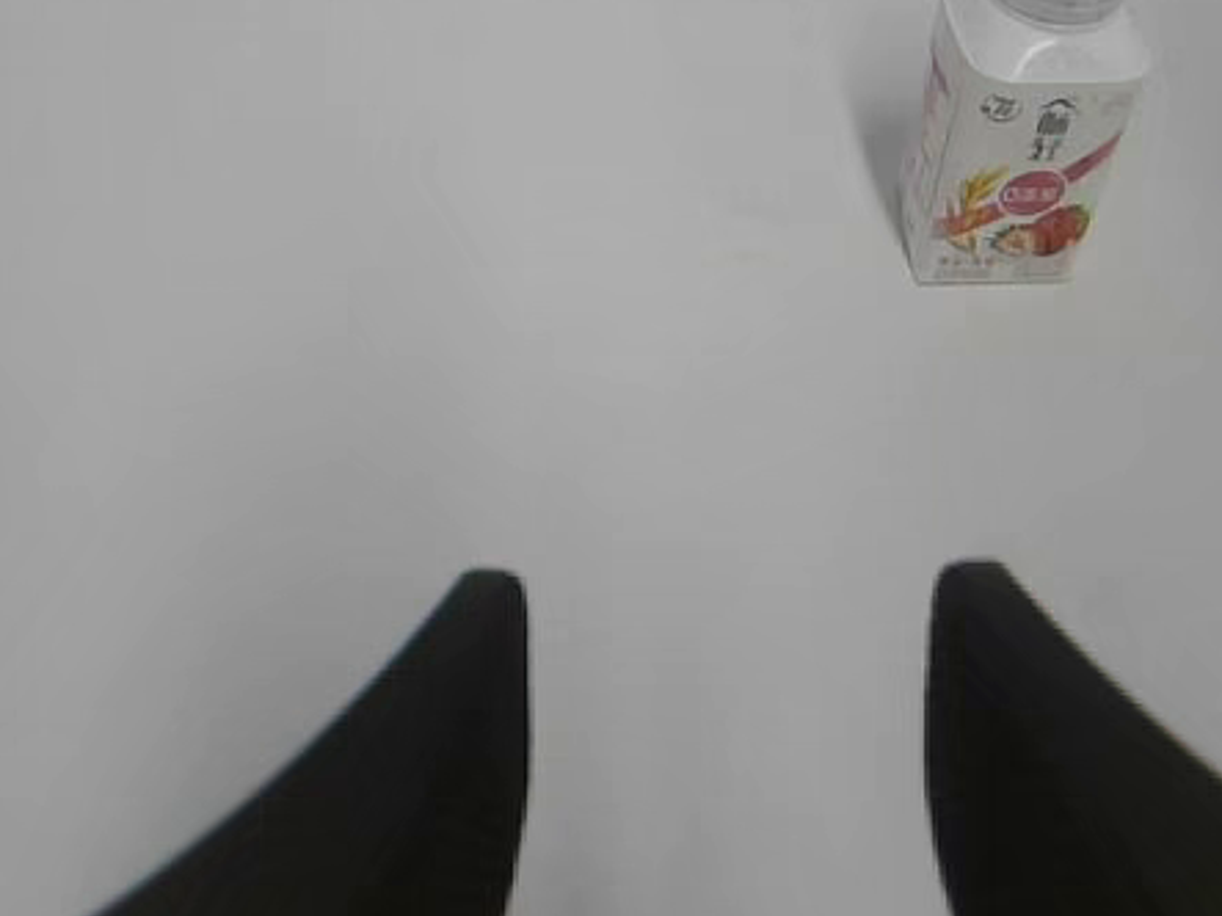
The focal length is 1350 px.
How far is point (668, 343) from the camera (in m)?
0.439
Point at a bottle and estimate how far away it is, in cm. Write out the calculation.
Position in the image: (1030, 147)
Endpoints: (924, 82), (1130, 123)
Size in pixels = √((1130 − 924)² + (123 − 82)²) = 210 px
Real size ≈ 6.2 cm
Distance = focal length × real size / size in pixels = 1350 × 6.2 / 210 = 39.9 cm
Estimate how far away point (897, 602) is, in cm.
38.2
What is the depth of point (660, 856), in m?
0.336
